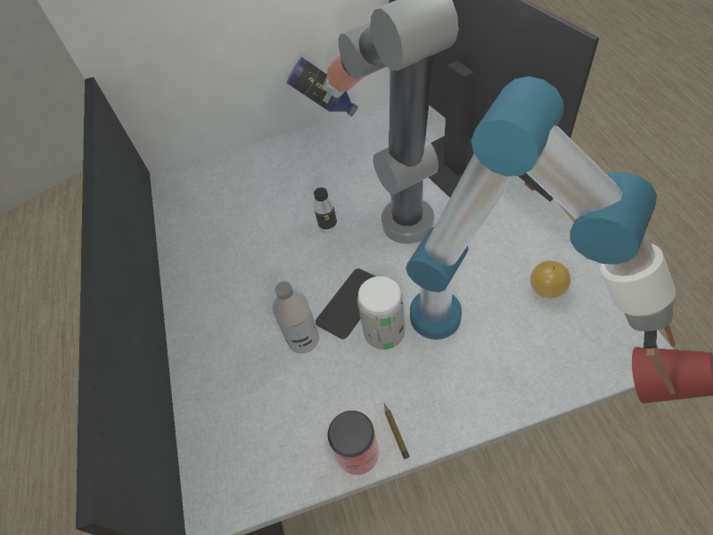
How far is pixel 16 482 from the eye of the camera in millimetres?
1820

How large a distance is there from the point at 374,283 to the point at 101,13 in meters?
0.80

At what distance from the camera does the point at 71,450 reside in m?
1.87

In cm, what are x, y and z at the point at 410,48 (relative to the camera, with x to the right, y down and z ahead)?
(7.7, -31.4, 73.6)

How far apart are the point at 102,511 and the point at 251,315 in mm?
511

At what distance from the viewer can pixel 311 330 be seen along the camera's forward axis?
0.97 meters

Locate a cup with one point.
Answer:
(681, 372)

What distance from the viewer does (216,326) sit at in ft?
3.53

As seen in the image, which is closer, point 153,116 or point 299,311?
point 299,311

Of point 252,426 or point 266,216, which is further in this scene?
point 266,216

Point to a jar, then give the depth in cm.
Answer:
(381, 312), 89.1 cm

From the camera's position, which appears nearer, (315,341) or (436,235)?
(436,235)

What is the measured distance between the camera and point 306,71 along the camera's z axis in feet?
3.90

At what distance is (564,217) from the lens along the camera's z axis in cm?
114.7

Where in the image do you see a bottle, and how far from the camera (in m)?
[324, 211], 1.134 m

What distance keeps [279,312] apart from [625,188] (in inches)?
22.63

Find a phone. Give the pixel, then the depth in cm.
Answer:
(344, 307), 106.0 cm

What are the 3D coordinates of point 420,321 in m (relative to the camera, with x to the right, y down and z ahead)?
(0.123, 0.104, 0.991)

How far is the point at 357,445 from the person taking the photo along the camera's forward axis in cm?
78.9

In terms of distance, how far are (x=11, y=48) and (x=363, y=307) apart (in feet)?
7.56

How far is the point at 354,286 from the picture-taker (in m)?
1.09
